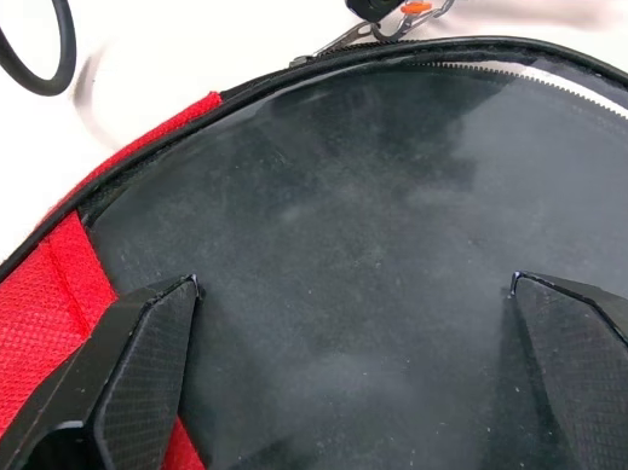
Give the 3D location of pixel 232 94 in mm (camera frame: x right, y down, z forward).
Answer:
(-22, -37, 128)

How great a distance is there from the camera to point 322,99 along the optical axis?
132 mm

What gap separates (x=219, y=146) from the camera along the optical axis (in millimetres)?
122

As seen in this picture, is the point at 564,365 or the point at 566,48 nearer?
the point at 564,365

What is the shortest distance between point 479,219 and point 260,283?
0.180 ft

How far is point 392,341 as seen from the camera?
0.10m

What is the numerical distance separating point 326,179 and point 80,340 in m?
0.07

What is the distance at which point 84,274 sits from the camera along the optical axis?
9.7 cm

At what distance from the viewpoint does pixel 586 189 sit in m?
0.12

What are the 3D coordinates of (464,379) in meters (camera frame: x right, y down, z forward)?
(0.030, 0.030, 0.096)

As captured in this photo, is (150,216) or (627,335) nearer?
(627,335)

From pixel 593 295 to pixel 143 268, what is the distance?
0.09m

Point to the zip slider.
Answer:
(338, 44)

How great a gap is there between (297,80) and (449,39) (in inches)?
1.77

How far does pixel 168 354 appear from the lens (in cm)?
8.1

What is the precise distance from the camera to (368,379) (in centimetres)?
9.5

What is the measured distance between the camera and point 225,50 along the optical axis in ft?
0.56
